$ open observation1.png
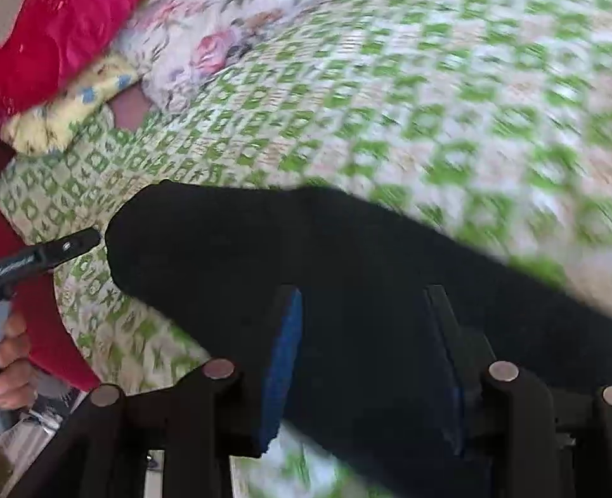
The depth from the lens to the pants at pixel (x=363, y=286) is 23.5 cm.
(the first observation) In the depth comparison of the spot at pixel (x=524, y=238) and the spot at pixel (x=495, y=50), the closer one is the spot at pixel (x=524, y=238).
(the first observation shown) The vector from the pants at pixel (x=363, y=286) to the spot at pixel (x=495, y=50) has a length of 28.4 cm.
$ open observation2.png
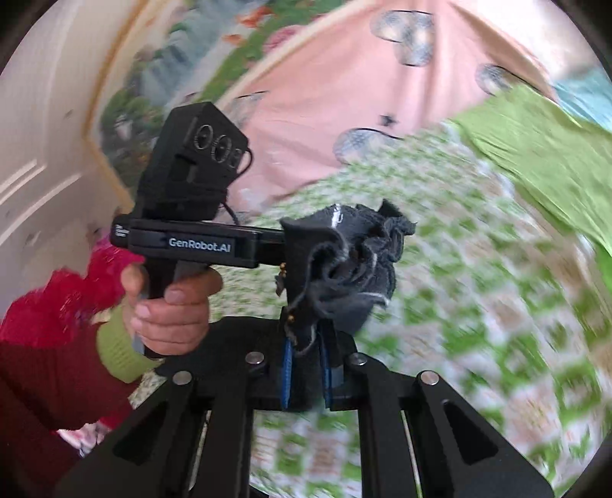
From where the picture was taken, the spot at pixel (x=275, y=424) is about 20.8 cm away.
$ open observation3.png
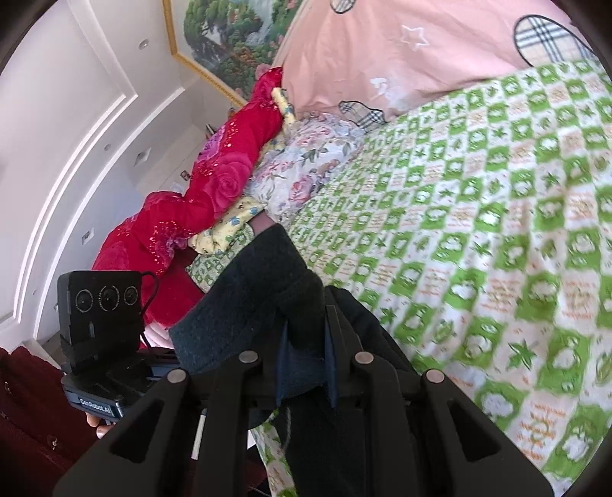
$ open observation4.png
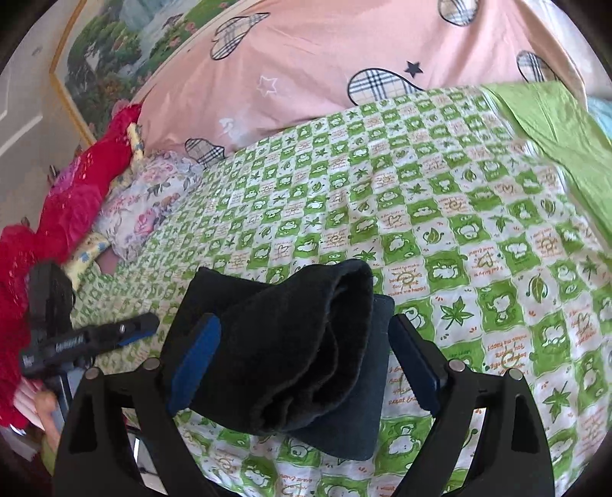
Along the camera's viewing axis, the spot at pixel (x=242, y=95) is 50.4 cm out.
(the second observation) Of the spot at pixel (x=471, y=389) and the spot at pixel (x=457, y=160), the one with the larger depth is the spot at pixel (x=457, y=160).
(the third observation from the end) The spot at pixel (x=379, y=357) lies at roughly 20.1 cm from the camera.
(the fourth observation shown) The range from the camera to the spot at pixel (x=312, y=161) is 45.6 cm.
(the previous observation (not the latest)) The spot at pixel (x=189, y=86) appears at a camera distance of 174.5 cm.
